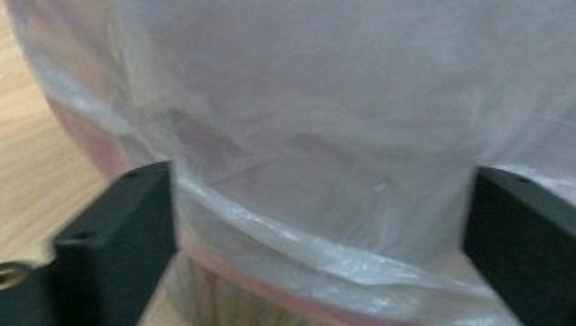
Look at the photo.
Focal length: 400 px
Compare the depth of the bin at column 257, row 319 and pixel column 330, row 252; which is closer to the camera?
pixel column 330, row 252
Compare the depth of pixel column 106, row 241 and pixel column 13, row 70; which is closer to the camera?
pixel column 106, row 241
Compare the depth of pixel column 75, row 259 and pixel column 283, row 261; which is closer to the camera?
pixel column 75, row 259
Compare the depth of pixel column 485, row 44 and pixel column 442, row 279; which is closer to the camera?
pixel column 485, row 44
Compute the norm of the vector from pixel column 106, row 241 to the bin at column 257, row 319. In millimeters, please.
156
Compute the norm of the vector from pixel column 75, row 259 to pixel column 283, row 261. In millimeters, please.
59
